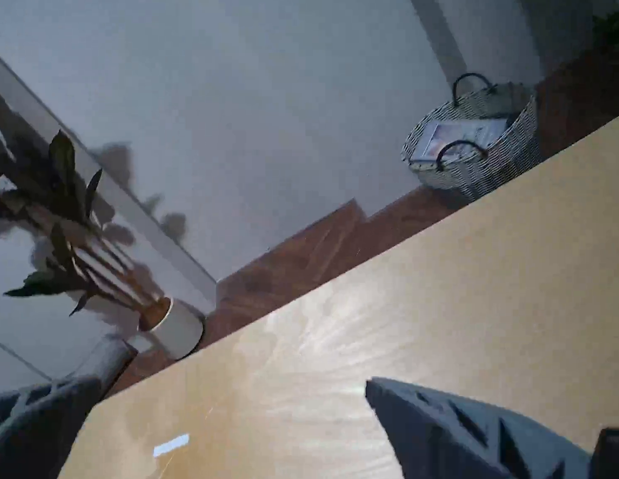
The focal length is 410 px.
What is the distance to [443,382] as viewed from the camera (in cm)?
27.1

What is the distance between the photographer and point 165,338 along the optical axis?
161.9 centimetres

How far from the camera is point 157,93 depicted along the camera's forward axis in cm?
152.5

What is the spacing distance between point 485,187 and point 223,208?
1.086 meters

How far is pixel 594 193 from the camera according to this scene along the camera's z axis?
1.018 feet

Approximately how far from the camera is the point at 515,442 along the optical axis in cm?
7.5

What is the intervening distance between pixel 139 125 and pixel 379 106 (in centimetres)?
94.2

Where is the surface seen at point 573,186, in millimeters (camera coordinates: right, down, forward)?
(209, -43, 326)

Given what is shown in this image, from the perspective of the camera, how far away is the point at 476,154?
1126 millimetres

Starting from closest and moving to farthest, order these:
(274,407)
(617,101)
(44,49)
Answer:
1. (274,407)
2. (44,49)
3. (617,101)

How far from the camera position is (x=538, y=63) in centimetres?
173.0

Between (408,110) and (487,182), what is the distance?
52.0 cm

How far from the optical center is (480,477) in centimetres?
6.9

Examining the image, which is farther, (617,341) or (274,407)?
(274,407)

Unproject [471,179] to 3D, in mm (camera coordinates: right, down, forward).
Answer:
(451, -167, 1177)

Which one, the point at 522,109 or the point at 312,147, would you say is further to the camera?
the point at 312,147

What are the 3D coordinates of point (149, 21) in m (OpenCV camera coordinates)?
(-0.556, -0.804, 1.386)

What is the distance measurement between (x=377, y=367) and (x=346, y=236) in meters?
1.455

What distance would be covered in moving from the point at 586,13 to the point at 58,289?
2.450m

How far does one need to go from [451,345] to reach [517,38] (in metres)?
1.803

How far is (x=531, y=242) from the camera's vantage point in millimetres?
313

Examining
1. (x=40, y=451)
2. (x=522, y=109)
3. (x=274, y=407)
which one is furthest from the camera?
(x=522, y=109)

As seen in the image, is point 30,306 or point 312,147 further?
point 30,306
